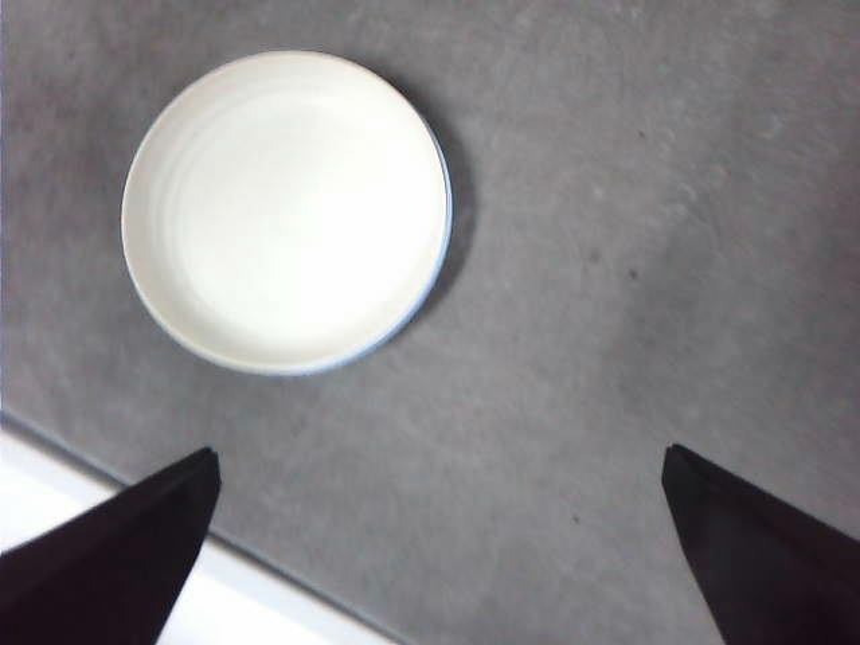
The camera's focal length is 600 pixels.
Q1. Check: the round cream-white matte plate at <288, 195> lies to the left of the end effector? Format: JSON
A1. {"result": true}

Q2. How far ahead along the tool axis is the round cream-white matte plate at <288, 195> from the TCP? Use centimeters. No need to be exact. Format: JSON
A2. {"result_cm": 29}

